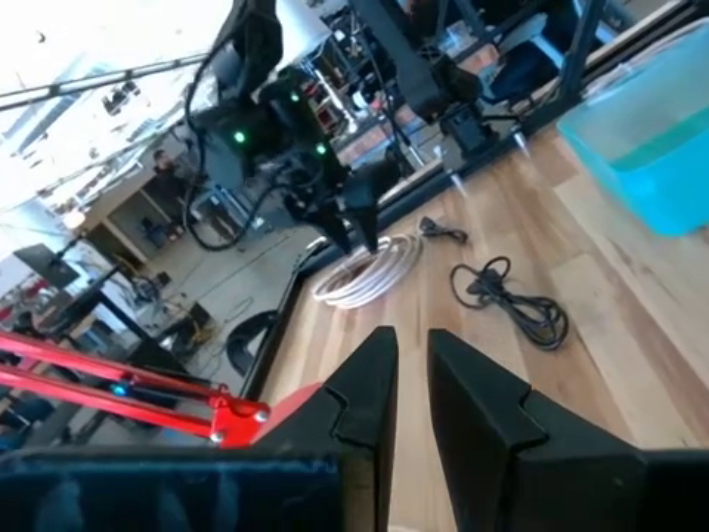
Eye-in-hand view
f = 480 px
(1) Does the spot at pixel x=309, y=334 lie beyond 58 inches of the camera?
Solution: No
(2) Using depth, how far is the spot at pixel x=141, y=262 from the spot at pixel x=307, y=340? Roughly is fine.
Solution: 484 centimeters
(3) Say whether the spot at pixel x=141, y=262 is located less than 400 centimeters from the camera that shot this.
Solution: No
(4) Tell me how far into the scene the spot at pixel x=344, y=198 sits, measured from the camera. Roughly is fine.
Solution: 50 centimeters
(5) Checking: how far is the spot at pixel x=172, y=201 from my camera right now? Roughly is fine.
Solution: 524 centimeters
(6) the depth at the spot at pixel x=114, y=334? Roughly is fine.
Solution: 426 centimeters
